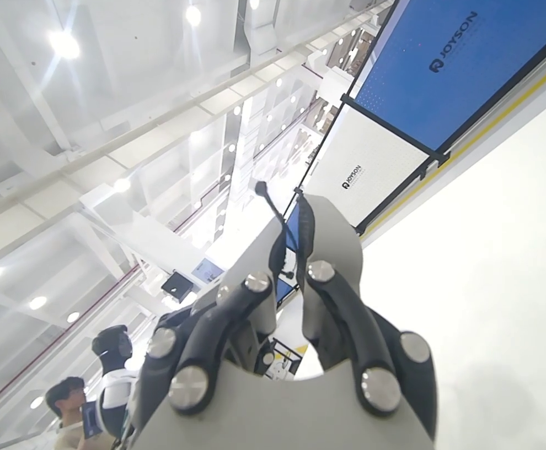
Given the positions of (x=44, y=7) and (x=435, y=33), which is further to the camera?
(x=44, y=7)

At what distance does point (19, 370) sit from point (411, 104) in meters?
10.986

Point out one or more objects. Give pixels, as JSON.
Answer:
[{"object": "black zip tie", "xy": [273, 211]}]

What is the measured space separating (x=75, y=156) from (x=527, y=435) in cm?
773.1

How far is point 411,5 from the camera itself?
1575 millimetres

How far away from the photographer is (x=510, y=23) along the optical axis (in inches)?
54.78

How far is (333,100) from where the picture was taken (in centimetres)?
848.2

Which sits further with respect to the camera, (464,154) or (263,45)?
(263,45)

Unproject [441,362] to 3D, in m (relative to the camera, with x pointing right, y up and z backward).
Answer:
(0.164, -0.132, -0.227)

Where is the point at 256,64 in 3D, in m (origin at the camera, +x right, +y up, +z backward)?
(-0.468, 5.291, -8.050)

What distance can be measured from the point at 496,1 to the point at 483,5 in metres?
0.063

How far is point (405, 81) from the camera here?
1858 millimetres

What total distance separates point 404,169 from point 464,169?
29.18 inches

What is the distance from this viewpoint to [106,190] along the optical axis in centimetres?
599.2

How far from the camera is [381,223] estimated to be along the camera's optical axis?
8.225 ft

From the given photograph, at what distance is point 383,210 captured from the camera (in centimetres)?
267.3

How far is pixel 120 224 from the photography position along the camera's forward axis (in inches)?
253.20

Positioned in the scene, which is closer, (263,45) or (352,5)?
(263,45)
